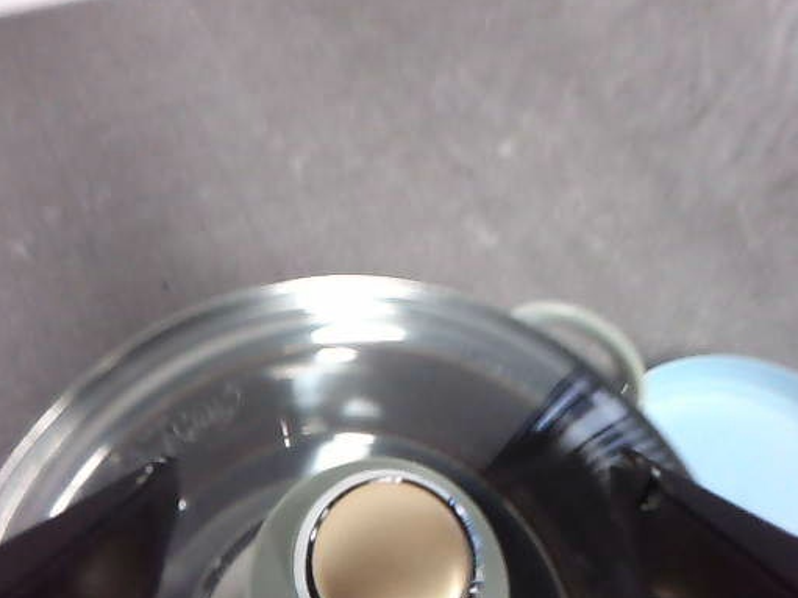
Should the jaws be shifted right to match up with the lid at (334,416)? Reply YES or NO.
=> NO
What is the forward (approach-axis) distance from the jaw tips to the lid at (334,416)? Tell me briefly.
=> 0.142 m along the approach axis.
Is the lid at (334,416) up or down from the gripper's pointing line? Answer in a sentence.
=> It's down.
